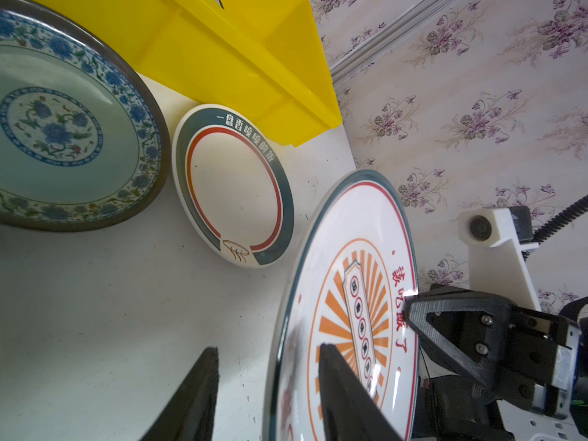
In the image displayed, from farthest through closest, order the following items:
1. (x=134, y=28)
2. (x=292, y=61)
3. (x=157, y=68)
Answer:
1. (x=292, y=61)
2. (x=157, y=68)
3. (x=134, y=28)

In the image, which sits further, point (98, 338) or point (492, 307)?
point (492, 307)

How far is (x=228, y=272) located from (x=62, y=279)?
0.428 ft

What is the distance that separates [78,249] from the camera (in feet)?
0.489

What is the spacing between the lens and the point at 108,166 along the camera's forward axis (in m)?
0.174

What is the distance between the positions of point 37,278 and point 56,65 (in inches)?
5.50

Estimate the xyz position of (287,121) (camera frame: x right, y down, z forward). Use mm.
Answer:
(-10, -127, 340)

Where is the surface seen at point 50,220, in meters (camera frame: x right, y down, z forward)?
(-0.143, 0.000, 0.132)

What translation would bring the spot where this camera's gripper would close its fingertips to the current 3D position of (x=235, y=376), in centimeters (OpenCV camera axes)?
(-4.4, 8.1, 12.4)

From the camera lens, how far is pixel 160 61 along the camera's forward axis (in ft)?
0.698

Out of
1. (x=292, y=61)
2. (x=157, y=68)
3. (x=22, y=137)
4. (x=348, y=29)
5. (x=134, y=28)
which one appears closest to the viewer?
(x=22, y=137)

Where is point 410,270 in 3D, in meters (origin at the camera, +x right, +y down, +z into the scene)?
(0.088, 0.036, 0.199)

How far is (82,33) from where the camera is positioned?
6.61 inches

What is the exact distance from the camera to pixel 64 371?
0.130 metres

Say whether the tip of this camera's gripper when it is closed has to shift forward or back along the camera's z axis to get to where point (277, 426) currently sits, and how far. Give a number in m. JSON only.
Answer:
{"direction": "back", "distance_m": 0.022}

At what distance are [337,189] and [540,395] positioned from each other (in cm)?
20.0

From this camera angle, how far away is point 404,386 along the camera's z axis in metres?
0.202

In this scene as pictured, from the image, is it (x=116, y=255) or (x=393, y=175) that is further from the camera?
(x=393, y=175)

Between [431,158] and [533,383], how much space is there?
2.054ft

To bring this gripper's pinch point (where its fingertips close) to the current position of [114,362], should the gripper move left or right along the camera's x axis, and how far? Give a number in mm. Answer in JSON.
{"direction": "left", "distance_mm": 106}

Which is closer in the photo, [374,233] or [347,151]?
[374,233]

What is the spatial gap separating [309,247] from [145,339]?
151 millimetres

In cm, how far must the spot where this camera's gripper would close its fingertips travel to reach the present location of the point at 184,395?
3.5

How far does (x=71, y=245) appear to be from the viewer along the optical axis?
0.147 metres

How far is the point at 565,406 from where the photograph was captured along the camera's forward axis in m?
0.179

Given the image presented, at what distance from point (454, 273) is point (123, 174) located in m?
0.771

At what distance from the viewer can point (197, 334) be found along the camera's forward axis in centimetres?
20.0
